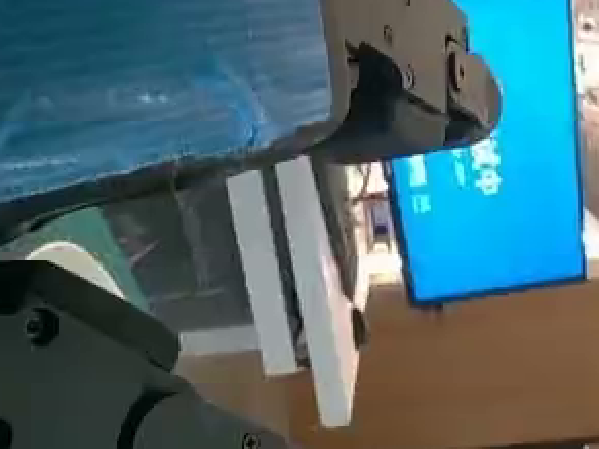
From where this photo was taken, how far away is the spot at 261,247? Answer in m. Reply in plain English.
About 1.41 m from the camera.
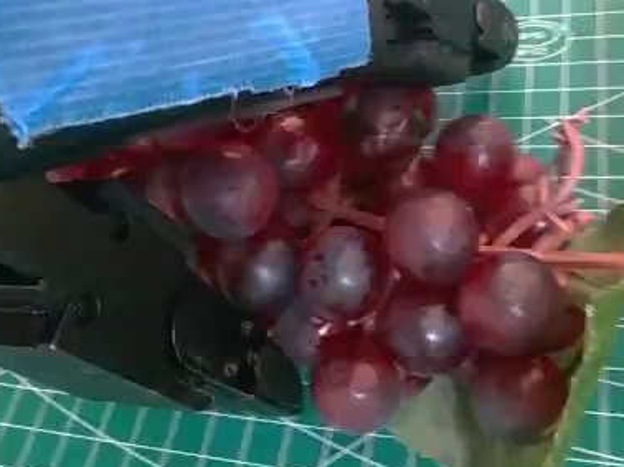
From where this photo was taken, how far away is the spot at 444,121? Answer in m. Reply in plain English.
About 0.18 m from the camera.
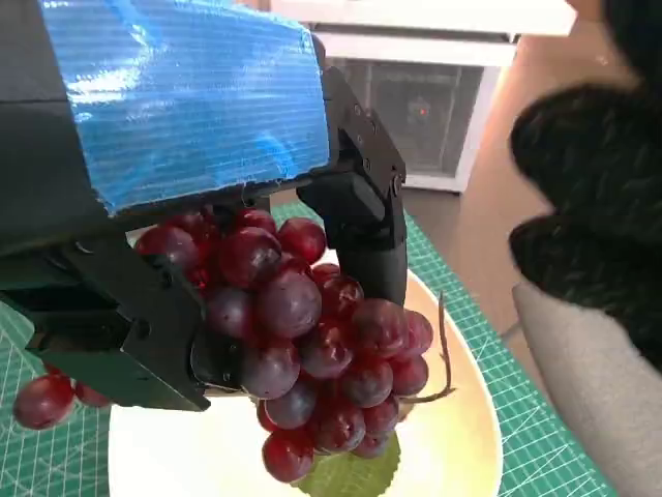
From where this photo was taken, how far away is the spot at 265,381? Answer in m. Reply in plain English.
About 0.11 m from the camera.
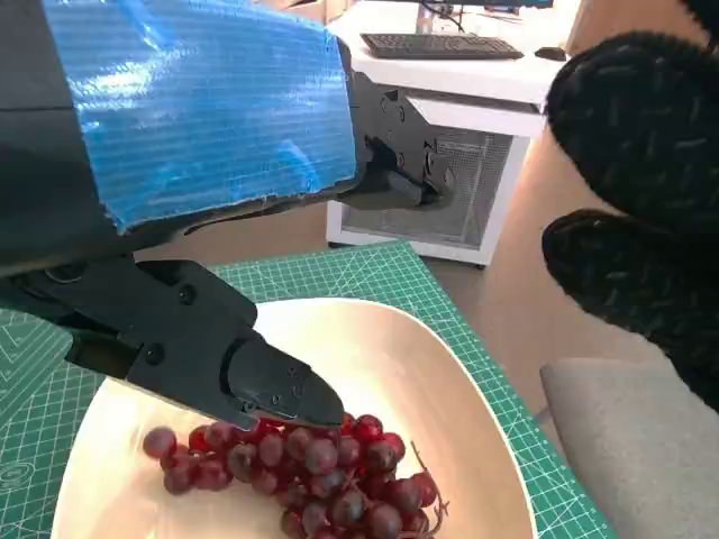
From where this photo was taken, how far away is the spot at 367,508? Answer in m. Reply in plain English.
About 0.23 m from the camera.
